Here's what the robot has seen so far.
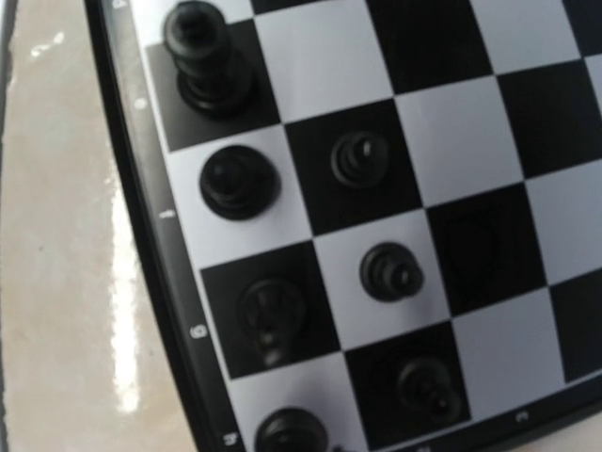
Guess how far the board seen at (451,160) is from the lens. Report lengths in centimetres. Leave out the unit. 12.8
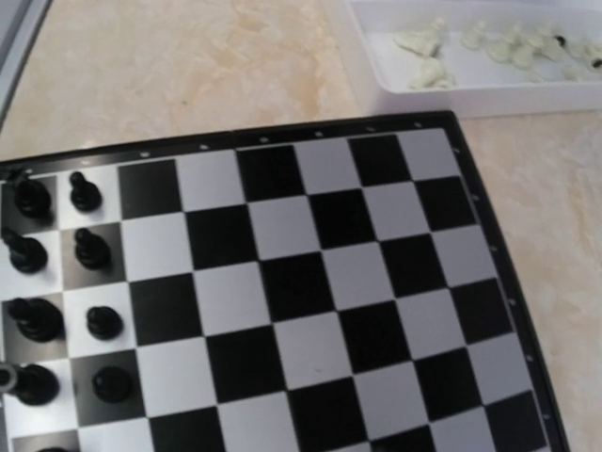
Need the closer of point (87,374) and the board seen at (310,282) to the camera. point (87,374)
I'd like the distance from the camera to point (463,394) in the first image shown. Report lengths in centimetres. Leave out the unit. 12.9
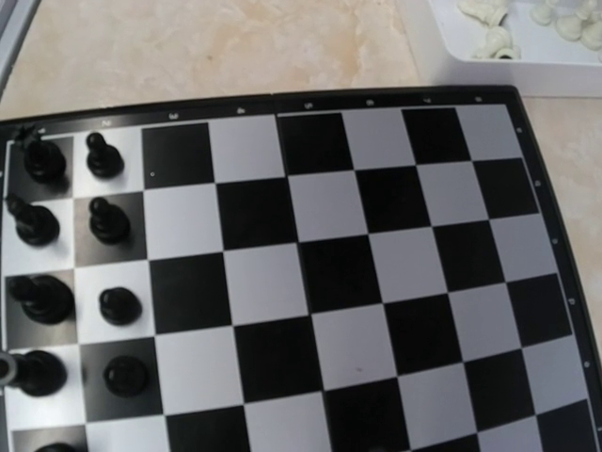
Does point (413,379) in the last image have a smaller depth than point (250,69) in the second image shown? Yes.
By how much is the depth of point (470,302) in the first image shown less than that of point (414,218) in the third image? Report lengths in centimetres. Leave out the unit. 8.9
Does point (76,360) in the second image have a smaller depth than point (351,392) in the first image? No.
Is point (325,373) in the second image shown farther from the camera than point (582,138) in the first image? Yes.
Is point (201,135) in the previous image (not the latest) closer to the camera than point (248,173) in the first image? No.
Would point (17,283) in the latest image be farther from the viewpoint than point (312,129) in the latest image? No.
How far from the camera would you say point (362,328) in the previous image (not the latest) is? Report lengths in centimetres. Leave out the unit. 22.9
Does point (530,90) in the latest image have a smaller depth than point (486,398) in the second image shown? No.
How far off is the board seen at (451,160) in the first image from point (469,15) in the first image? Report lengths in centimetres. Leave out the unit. 4.4
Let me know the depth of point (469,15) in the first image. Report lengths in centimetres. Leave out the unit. 12.9
